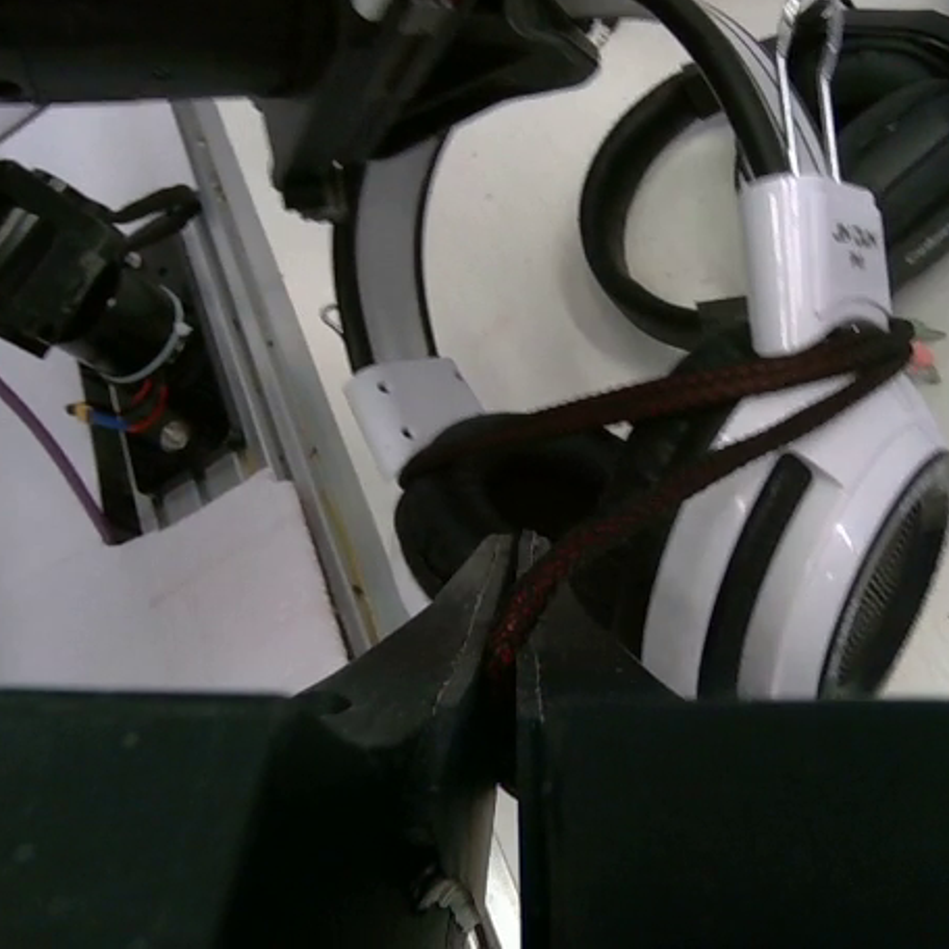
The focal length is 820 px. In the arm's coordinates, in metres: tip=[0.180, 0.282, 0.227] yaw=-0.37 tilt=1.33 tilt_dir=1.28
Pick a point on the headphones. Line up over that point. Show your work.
Headphones: at (922, 136)
Where the gripper would land: (703, 705)
Offset right in the picture ≈ 0.110 m
Offset up in the picture ≈ 0.190 m
Picture right, in the arm's axes = (cos(yaw), sin(yaw)) = (cos(-0.37), sin(-0.37)) = (0.932, -0.362)
Picture up, in the arm's axes = (-sin(yaw), cos(yaw)) = (0.362, 0.932)
Move = offset right × picture right + offset up × picture up = 0.110 × (0.932, -0.362) + 0.190 × (0.362, 0.932) = (0.171, 0.137) m
Goal = tip + move = (0.180, 0.282) + (0.171, 0.137) = (0.351, 0.419) m
Distance to move = √(0.171² + 0.137²) = 0.219 m
Lined up before moving (within 0.02 m)? 0.219 ≥ 0.02, so no
